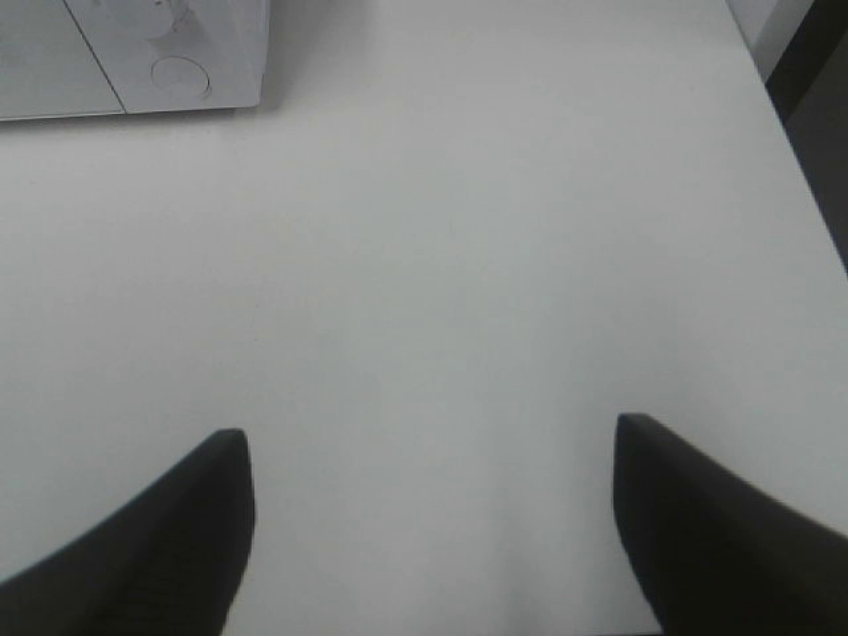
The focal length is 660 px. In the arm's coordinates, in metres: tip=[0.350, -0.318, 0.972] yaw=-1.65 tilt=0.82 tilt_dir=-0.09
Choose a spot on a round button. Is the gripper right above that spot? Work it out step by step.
Round button: pixel (178, 76)
Spot straight below the gripper: (409, 567)
Offset right in the image ≈ -0.154 m
Offset up in the image ≈ 0.301 m
Image right, in the arm's axes = (cos(yaw), sin(yaw)) = (cos(-1.65), sin(-1.65)) = (-0.079, -0.997)
Image up, in the arm's axes = (-sin(yaw), cos(yaw)) = (0.997, -0.079)
Move = offset right × image right + offset up × image up = -0.154 × (-0.079, -0.997) + 0.301 × (0.997, -0.079) = (0.312, 0.130) m
Target = tip + move = (0.350, -0.318) + (0.312, 0.130) = (0.662, -0.188) m
Length of the move = √(0.312² + 0.130²) = 0.338 m
Lined up (within 0.02 m)? 0.338 ≥ 0.02, so no
